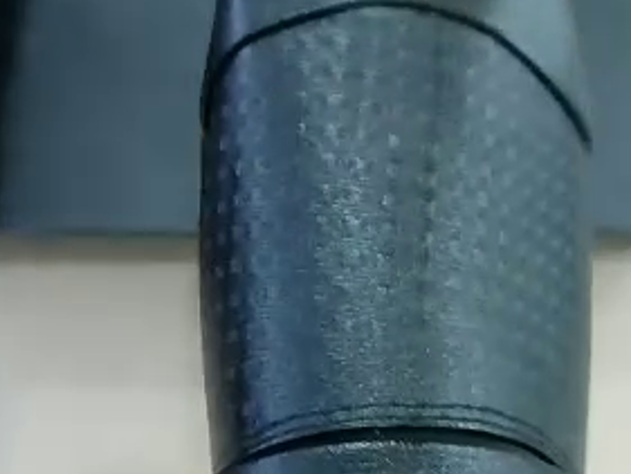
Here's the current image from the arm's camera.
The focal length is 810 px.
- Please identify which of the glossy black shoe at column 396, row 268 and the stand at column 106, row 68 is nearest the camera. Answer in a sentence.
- That's the glossy black shoe.
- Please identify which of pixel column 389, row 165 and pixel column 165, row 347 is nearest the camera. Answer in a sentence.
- That's pixel column 389, row 165.
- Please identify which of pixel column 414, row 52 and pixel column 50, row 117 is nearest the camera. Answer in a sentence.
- That's pixel column 414, row 52.
